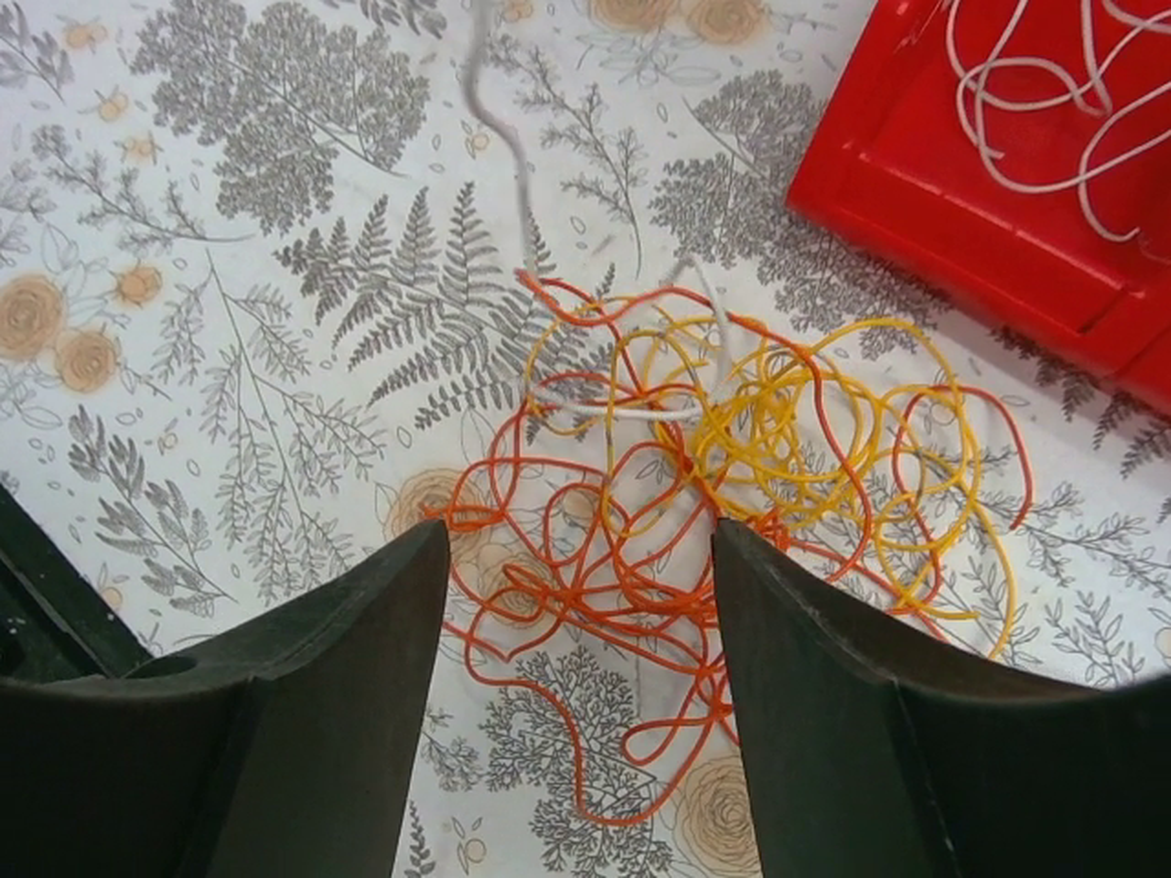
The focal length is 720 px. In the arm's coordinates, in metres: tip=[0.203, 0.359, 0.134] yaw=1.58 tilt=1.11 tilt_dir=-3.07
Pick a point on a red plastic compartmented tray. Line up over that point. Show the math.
Red plastic compartmented tray: at (891, 178)
Where the gripper would land: (628, 574)
Gap right in the image ≈ 0.091 m
Gap up in the image ≈ 0.121 m
Image right, in the arm's axes = (cos(yaw), sin(yaw)) = (cos(1.58), sin(1.58)) = (-0.009, 1.000)
Image up, in the arm's axes = (-sin(yaw), cos(yaw)) = (-1.000, -0.009)
Move = gap right × image right + gap up × image up = 0.091 × (-0.009, 1.000) + 0.121 × (-1.000, -0.009) = (-0.122, 0.090) m
New position = tip + move = (0.203, 0.359) + (-0.122, 0.090) = (0.081, 0.449) m
Distance to move = √((-0.122)² + 0.090²) = 0.152 m
Lined up before the move (within 0.02 m)? 0.152 ≥ 0.02, so no
